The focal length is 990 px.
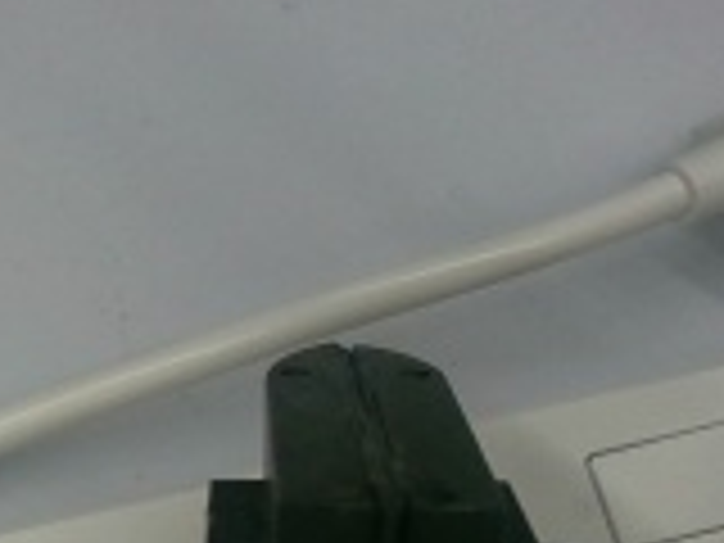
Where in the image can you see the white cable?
(210, 359)

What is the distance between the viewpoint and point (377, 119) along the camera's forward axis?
19.5cm

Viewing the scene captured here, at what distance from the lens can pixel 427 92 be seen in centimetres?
19.9

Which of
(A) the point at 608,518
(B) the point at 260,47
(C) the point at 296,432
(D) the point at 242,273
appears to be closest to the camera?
(C) the point at 296,432

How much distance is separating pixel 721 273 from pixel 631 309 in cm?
1.9

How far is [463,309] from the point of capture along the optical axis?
0.177 meters

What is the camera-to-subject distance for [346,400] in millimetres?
94

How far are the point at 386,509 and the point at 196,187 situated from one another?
4.63 inches

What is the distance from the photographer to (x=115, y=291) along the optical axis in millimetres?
173

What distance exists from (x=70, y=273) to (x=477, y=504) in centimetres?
11.7

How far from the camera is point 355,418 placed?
3.58 inches

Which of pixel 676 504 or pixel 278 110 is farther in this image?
pixel 278 110

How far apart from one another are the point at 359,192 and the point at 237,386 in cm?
4.5

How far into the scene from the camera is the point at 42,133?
0.188 metres

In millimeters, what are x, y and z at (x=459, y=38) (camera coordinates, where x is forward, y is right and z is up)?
(205, 19, 46)

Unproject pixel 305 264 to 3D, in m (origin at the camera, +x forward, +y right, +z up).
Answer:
(0.179, -0.011, 0.001)

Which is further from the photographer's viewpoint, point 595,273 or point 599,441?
point 595,273

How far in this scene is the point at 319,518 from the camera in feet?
0.251
